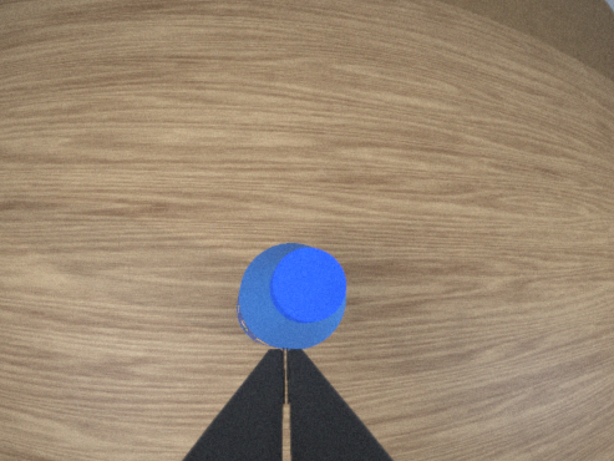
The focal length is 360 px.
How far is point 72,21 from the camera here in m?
0.297

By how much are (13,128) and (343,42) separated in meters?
0.351

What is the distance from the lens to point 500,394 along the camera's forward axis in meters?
0.271

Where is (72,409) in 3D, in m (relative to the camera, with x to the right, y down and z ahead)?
(-0.170, 0.132, 0.199)

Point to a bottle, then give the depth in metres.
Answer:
(297, 294), 0.139 metres

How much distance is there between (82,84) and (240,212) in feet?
0.681

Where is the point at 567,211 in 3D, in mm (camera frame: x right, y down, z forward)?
(319, -25, 357)

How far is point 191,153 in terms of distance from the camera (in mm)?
277

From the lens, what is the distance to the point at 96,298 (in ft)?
0.749

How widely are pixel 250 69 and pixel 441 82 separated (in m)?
0.214

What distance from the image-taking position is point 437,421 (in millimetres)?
253

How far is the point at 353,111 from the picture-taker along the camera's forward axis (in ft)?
1.062

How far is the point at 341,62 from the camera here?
0.341 meters

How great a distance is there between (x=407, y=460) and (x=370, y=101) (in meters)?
0.325

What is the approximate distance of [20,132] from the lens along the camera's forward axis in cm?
24.9
